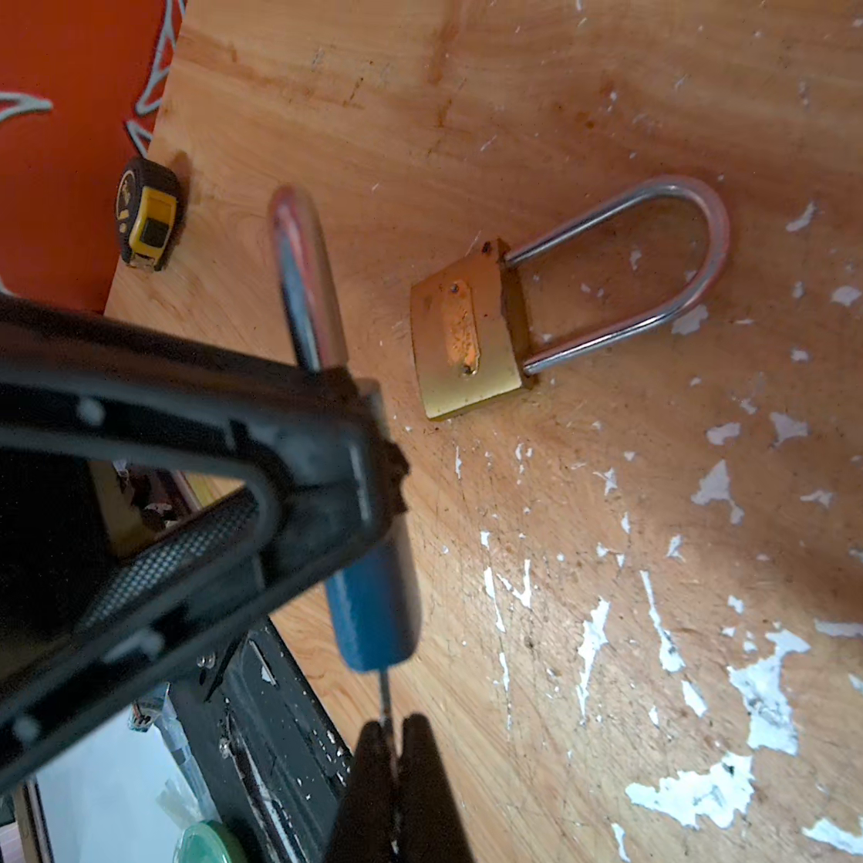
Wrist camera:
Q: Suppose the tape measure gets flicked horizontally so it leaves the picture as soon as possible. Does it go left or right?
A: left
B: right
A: A
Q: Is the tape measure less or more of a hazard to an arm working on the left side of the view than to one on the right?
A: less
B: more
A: B
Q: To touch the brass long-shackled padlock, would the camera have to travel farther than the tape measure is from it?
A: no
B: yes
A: A
